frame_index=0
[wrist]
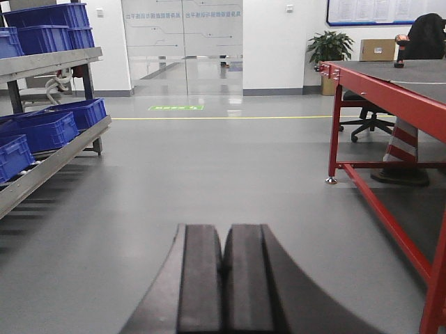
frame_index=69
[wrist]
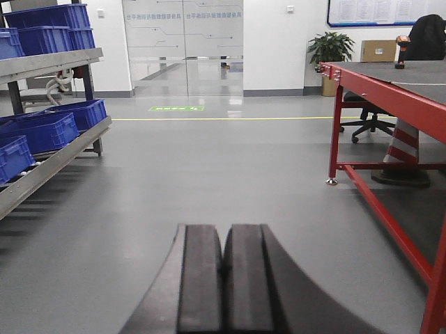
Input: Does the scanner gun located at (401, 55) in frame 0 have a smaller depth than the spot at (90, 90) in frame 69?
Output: yes
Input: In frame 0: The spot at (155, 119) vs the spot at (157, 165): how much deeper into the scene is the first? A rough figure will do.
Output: 1.4m
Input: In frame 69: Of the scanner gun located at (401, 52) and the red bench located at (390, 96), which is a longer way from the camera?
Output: the scanner gun
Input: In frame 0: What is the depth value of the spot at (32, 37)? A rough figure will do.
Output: 1.9m
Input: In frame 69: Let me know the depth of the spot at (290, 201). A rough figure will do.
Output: 2.1m
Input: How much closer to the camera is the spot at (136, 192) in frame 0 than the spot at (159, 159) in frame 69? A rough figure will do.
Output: 0.6m
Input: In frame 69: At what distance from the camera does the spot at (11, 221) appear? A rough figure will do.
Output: 2.0m
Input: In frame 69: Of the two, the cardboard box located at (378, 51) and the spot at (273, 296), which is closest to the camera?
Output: the spot at (273, 296)
